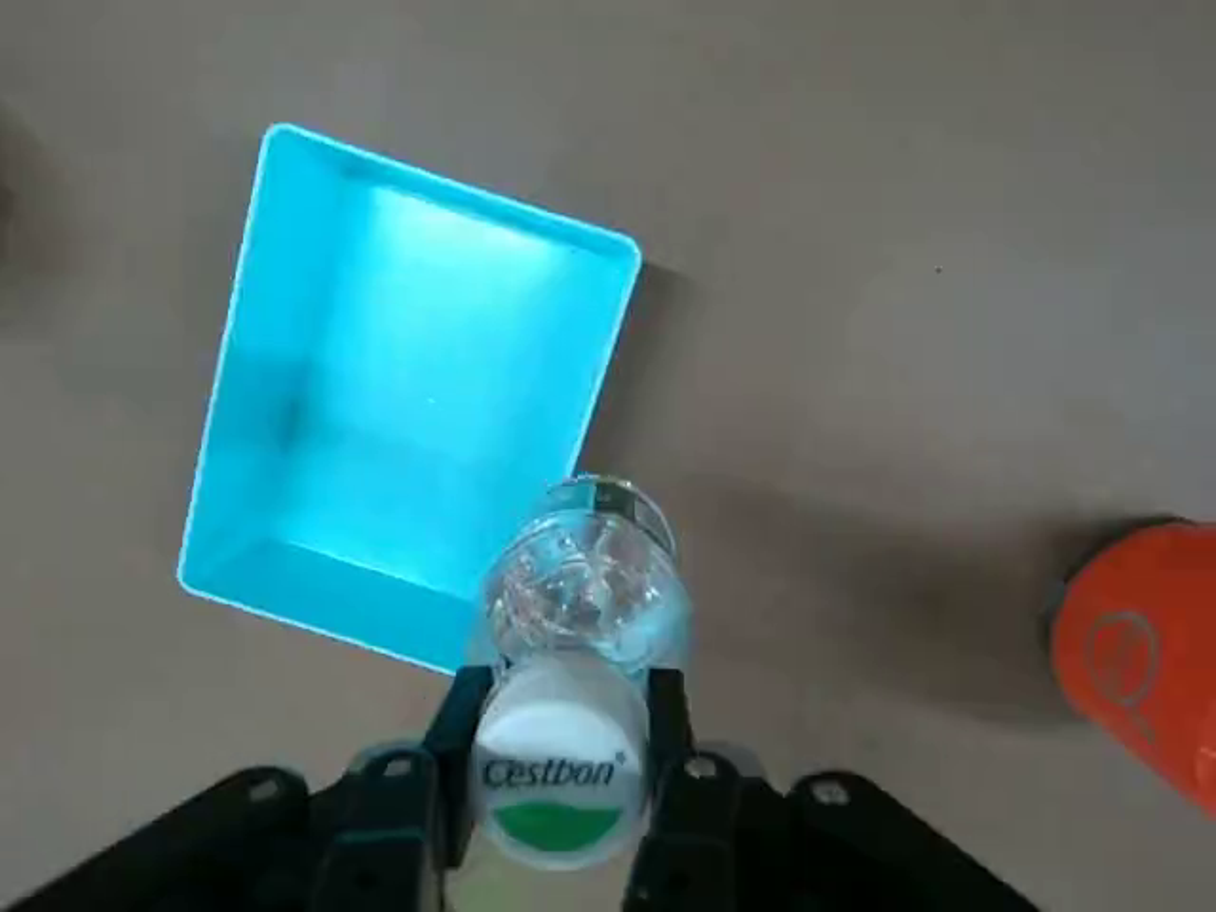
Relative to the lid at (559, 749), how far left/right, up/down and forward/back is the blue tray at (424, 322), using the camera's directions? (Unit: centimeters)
13.4 centimetres left, 15.8 centimetres up, 44.3 centimetres forward

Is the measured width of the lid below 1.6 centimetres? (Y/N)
N

